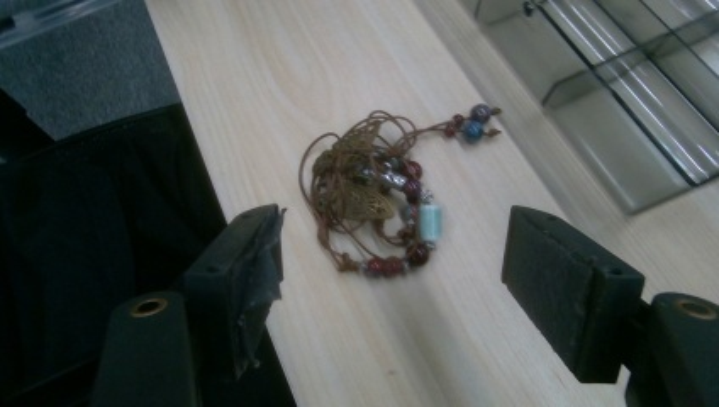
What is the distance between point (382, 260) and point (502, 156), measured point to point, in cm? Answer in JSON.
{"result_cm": 7.6}

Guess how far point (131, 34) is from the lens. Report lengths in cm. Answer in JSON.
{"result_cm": 103.4}

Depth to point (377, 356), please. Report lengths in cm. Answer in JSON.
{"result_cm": 14.8}

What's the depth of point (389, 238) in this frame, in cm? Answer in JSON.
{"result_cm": 16.3}

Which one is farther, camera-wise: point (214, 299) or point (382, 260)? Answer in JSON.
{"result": "point (382, 260)"}

